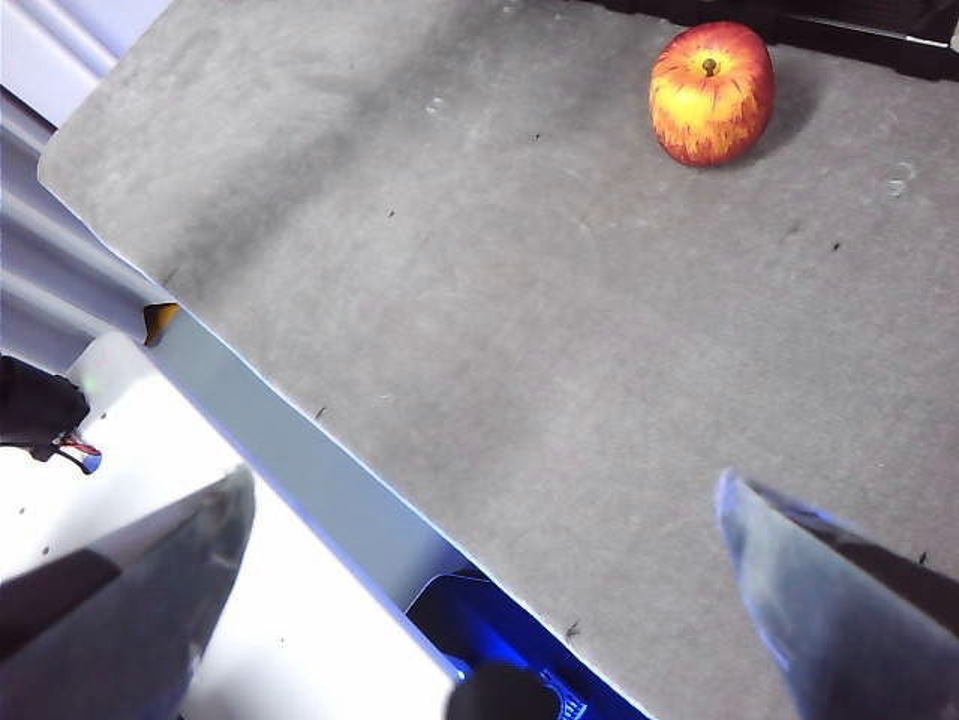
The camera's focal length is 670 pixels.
The lateral and vertical move bringing the gripper in line with the apple located at x=712, y=92 is 12 cm to the right and 7 cm up.
As far as I can tell, the apple located at x=712, y=92 is 36 cm from the camera.
